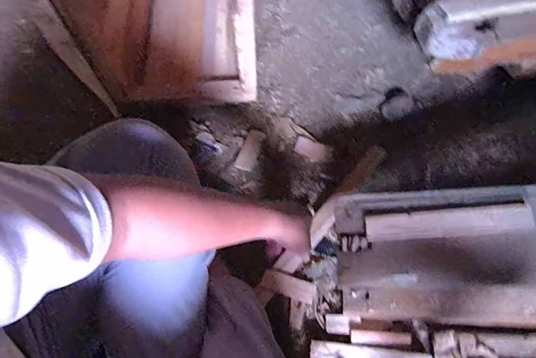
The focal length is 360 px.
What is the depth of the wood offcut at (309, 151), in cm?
76.1
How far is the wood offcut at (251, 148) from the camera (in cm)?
75.9
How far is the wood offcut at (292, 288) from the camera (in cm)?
63.7
